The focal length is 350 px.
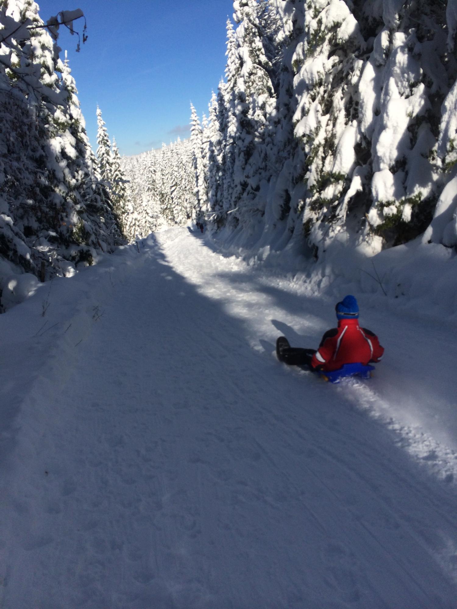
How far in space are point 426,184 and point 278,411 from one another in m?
6.42

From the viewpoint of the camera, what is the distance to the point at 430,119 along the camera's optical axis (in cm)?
780

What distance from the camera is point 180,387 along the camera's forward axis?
4.97 metres

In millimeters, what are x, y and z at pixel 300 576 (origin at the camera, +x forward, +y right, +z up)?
(2189, 449, -1698)

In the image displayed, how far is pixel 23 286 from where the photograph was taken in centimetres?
902

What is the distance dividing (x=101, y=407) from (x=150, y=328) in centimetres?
353

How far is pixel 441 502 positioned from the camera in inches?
104

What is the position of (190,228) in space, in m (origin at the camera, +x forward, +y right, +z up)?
(57.12, -6.22, 12.32)

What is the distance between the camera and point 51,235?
13922 millimetres

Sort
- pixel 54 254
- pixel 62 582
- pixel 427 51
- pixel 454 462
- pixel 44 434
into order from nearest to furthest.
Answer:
pixel 62 582, pixel 454 462, pixel 44 434, pixel 427 51, pixel 54 254

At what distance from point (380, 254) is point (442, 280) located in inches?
91.0

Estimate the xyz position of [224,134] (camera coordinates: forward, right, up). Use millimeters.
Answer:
(31219, -339, 15162)

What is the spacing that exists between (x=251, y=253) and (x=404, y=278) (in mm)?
10109

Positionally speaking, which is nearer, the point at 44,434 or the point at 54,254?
the point at 44,434

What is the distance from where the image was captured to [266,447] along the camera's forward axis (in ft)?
11.5

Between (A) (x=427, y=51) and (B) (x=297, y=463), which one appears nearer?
(B) (x=297, y=463)

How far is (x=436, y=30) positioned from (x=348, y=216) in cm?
442

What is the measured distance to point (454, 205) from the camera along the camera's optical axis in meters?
6.75

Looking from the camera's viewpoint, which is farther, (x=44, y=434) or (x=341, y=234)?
(x=341, y=234)

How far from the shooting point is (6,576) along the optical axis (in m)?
2.21

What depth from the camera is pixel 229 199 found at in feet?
93.4

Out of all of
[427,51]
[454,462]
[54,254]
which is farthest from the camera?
[54,254]

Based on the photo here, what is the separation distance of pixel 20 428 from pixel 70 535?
53.3 inches
